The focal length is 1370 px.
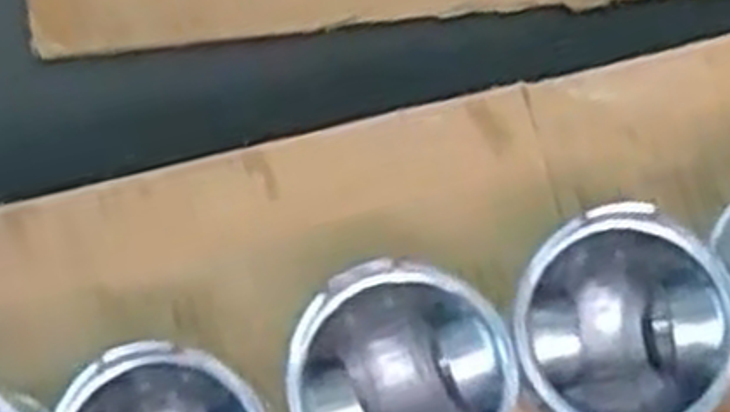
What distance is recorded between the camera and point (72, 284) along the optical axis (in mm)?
547

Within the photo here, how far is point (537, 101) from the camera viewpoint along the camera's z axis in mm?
548

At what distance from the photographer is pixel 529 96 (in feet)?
1.800

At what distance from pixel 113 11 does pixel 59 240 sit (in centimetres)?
28.2

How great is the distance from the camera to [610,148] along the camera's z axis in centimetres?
54.3

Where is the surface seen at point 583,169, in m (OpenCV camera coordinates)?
(0.087, -0.015, 0.544)

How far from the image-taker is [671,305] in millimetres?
481

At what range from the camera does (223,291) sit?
1.794 ft

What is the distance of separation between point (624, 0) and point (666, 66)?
235mm

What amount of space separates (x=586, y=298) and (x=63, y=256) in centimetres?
20.6

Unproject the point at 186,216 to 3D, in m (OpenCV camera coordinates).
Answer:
(-0.071, 0.004, 0.549)

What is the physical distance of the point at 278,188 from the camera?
1.802 feet

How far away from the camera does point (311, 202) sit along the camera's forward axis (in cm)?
54.9

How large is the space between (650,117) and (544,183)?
0.165 ft

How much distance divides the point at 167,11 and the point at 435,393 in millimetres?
366

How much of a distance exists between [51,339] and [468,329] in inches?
6.89

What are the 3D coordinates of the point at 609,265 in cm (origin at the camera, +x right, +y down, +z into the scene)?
(9.0, 2.2, 50.8)

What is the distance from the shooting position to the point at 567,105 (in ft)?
1.803
